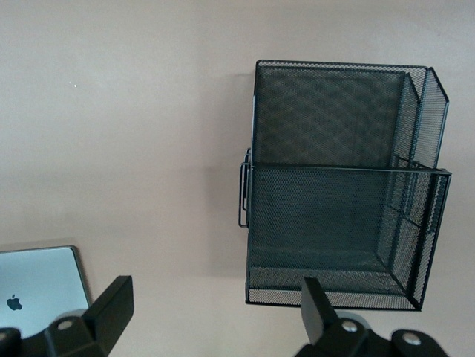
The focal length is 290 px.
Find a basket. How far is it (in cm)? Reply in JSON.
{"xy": [344, 190], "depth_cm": 50.7}
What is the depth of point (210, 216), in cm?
53.4
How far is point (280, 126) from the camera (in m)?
0.489
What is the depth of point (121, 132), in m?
0.502
